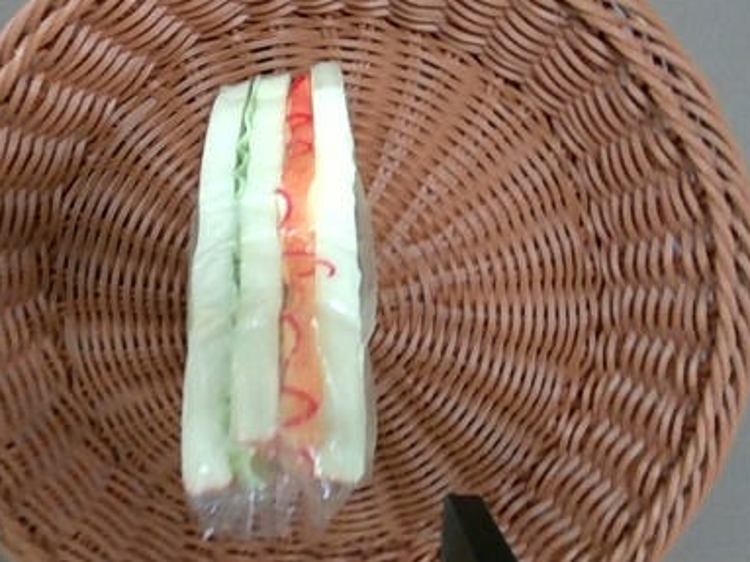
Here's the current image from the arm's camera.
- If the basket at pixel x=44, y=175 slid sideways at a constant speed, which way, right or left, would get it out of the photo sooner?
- left
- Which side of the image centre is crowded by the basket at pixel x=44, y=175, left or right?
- left
